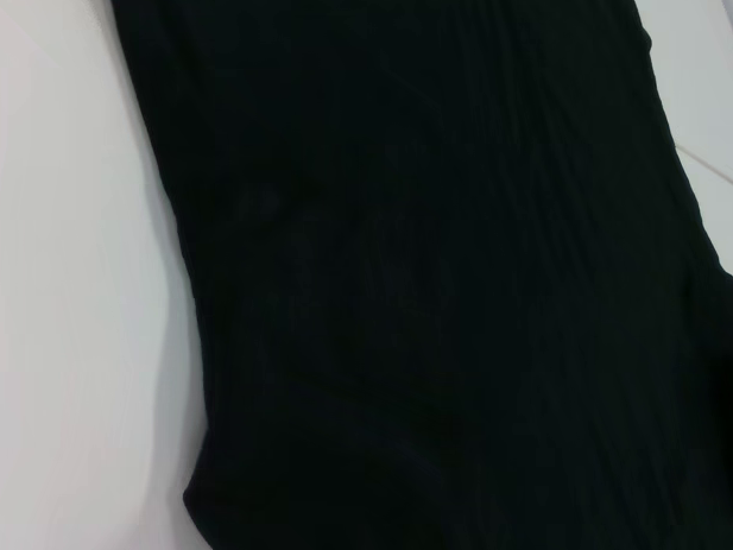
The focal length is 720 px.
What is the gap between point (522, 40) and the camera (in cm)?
46.3

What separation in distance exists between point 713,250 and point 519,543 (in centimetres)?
35.1

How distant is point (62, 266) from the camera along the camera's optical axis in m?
0.200

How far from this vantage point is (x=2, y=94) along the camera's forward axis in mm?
207

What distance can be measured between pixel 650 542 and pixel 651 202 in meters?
0.244

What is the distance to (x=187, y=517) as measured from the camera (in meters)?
0.200

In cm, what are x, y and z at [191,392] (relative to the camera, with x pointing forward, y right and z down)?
(21.5, -5.2, 3.5)

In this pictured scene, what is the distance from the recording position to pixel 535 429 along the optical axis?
0.327 meters

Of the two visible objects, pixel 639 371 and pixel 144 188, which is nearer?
pixel 144 188

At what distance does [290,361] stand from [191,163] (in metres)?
0.074

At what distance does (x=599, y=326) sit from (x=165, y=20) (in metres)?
0.273

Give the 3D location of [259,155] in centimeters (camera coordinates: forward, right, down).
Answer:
(26.2, -3.9, -4.3)

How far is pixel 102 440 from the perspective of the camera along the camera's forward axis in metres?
0.191

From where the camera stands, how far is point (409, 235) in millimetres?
310

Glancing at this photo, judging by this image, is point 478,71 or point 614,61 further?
point 614,61

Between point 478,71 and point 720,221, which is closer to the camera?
point 478,71

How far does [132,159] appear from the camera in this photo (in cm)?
23.0
